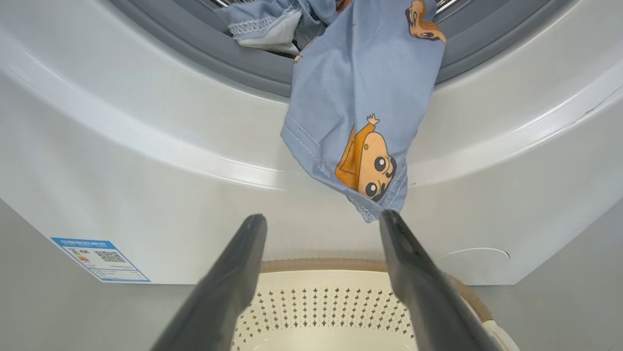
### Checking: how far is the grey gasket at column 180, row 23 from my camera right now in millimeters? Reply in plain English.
Its depth is about 172 mm.

